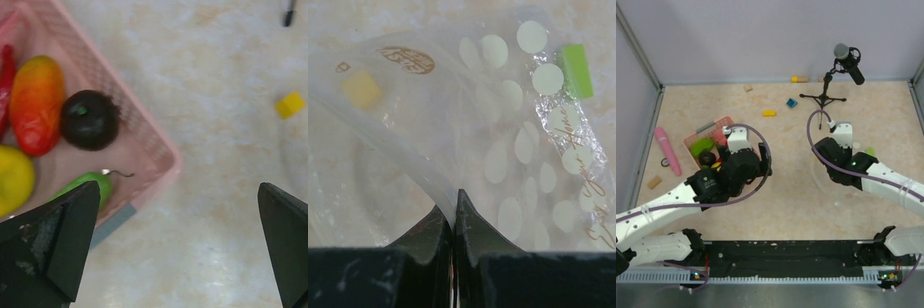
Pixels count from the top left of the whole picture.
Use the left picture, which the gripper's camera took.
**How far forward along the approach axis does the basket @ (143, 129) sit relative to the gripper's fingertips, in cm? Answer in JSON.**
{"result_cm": 12.4}

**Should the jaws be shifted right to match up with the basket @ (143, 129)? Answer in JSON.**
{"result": false}

